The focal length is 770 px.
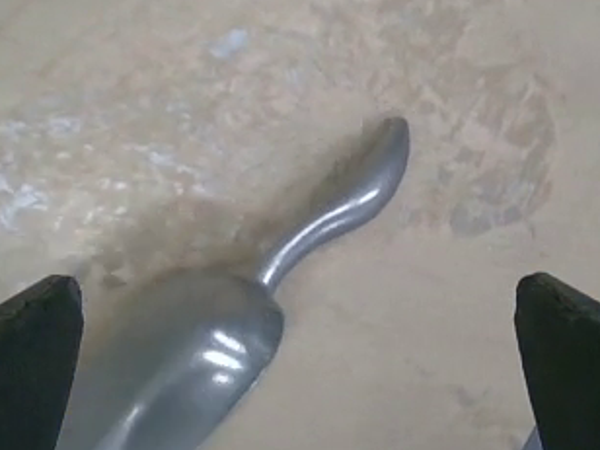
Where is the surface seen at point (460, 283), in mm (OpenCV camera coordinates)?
(80, 29, 380)

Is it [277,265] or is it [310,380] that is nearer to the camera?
[277,265]

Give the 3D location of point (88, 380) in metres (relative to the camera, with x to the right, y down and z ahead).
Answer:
(-0.084, 0.061, 0.304)

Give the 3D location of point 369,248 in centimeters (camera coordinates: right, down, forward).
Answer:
(3.2, 1.1, 35.3)

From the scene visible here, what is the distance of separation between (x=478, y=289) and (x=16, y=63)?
23.9cm

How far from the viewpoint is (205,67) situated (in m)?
0.30

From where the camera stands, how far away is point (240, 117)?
309 mm

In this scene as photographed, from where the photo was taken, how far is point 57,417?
137 millimetres

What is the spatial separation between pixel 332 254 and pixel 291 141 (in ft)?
0.19

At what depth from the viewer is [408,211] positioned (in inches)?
13.89

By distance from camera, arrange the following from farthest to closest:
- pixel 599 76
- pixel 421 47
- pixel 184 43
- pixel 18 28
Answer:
pixel 599 76 > pixel 421 47 > pixel 184 43 > pixel 18 28

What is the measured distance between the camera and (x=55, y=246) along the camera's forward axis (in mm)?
305

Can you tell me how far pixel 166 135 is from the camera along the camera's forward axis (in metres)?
0.30

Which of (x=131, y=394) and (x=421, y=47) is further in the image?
(x=421, y=47)

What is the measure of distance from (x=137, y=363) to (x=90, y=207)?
0.210 feet

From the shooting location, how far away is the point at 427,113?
337mm

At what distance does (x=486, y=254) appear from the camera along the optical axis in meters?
0.38

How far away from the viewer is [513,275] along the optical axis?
38.9 centimetres

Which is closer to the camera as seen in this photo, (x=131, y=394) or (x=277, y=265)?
(x=131, y=394)

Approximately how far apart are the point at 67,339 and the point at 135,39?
6.65 inches

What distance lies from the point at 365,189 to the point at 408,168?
29mm

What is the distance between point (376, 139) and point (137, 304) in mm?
124

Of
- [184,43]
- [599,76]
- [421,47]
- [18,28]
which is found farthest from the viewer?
[599,76]
